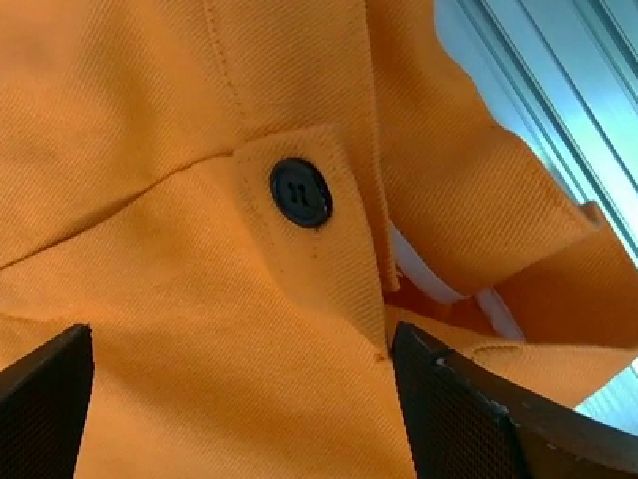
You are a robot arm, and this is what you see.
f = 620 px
the trousers seen at (30, 113) depth: 21 centimeters
camera-to-point at (135, 443) distance: 23 centimeters
estimated 3D distance, the trousers seen at (30, 113) to the point at (493, 84): 16 centimeters
